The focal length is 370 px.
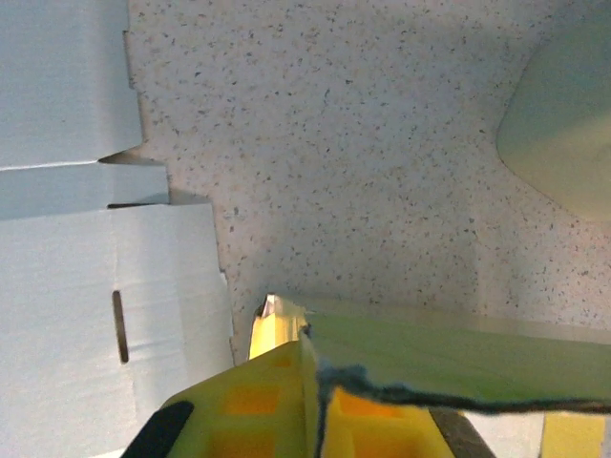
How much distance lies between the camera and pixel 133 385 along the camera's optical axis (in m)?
0.199

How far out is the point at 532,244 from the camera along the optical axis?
282 mm

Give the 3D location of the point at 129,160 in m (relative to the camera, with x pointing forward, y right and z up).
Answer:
(0.222, -0.106, 0.041)

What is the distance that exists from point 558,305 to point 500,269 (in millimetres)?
58

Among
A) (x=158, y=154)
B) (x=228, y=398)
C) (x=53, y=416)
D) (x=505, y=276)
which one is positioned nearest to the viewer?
(x=228, y=398)

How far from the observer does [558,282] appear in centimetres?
28.5

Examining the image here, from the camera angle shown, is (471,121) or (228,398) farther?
(471,121)

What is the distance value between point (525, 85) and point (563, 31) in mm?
81

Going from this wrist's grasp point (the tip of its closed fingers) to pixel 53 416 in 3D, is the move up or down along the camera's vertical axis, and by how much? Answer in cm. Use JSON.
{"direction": "down", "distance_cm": 6.2}

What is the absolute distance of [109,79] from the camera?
0.723 feet

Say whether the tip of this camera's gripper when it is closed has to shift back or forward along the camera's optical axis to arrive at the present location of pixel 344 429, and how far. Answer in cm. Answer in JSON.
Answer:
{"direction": "back", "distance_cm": 3.6}

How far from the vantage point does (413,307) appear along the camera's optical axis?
0.256 metres

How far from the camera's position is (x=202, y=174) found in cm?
23.2

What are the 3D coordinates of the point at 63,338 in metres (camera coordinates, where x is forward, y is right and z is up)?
(0.191, -0.126, -0.057)

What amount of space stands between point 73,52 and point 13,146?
0.215 ft

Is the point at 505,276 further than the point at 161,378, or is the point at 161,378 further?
the point at 505,276

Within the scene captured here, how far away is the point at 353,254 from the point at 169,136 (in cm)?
14.0

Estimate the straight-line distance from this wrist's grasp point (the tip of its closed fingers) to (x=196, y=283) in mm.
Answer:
140

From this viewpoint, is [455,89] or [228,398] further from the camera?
[455,89]

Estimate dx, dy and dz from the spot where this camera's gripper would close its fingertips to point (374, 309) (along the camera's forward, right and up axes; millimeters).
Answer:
(151, 44, -19)

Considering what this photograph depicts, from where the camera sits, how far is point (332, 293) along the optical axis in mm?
244

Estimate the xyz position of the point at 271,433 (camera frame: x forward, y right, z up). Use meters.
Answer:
(0.057, -0.005, -0.031)

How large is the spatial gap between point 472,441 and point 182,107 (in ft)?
0.764

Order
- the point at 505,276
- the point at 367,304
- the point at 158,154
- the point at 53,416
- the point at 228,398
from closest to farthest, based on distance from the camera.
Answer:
the point at 228,398 < the point at 53,416 < the point at 158,154 < the point at 367,304 < the point at 505,276

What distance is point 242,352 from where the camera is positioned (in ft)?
0.750

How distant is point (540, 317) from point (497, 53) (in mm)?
208

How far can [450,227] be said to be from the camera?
0.268 m
